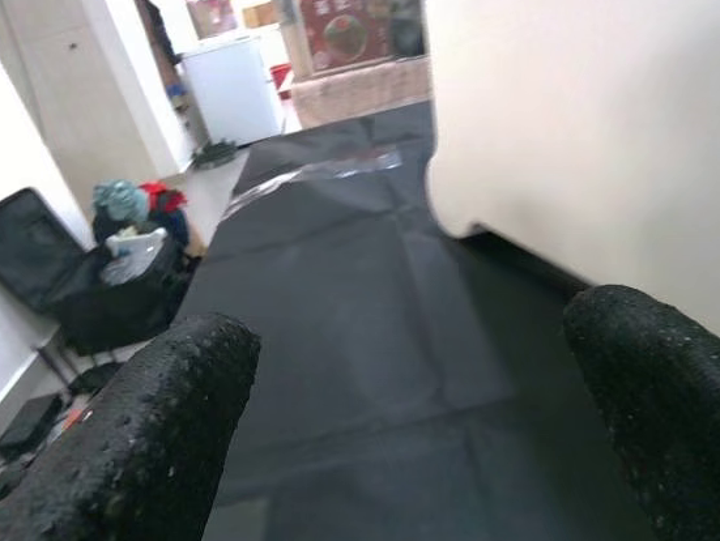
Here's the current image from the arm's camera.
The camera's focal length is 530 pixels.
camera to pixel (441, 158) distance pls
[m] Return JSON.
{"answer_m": 0.316}
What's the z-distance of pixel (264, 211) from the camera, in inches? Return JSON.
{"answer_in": 17.4}
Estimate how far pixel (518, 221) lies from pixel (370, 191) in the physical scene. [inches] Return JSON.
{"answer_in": 7.2}
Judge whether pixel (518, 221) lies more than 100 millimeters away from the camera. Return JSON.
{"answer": true}
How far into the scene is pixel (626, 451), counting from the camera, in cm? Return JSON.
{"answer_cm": 7.9}
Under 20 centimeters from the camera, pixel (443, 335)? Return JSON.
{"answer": false}
